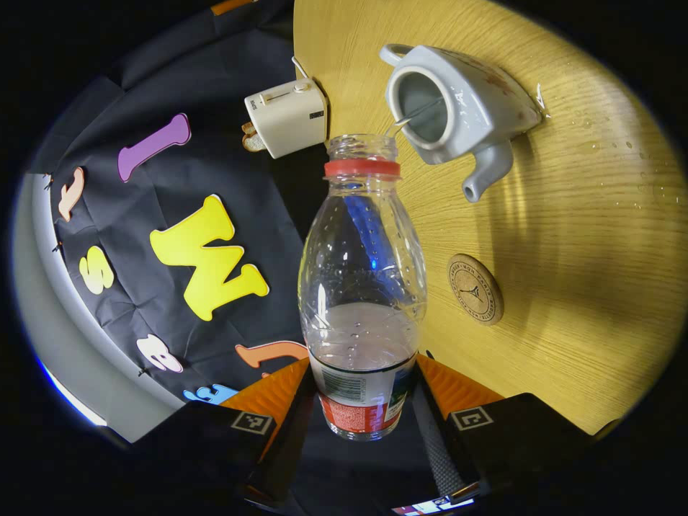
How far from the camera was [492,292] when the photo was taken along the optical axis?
19.9 cm

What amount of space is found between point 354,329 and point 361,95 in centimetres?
35.2

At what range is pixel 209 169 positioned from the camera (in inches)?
20.50

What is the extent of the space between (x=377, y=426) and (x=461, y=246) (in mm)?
216

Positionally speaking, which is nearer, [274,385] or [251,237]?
[274,385]

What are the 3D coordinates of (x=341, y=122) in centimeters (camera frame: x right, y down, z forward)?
(-1.2, -30.3, 38.0)

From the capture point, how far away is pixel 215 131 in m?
0.504

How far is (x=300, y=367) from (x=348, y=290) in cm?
7.4

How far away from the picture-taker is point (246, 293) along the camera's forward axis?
1.994 ft

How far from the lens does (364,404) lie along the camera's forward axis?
3.66 inches

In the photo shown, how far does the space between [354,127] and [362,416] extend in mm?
434

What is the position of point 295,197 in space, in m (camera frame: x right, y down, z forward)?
(-0.129, -0.176, 0.570)

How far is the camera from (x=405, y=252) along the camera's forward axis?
3.38 inches

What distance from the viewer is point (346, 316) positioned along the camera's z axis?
8.4cm

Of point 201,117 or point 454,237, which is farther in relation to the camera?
point 201,117

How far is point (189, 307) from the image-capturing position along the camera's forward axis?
0.608 m

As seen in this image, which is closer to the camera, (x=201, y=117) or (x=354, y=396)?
(x=354, y=396)

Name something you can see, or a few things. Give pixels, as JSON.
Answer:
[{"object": "water bottle", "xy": [363, 287]}, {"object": "open teapot", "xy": [455, 107]}, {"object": "table", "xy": [581, 236]}]
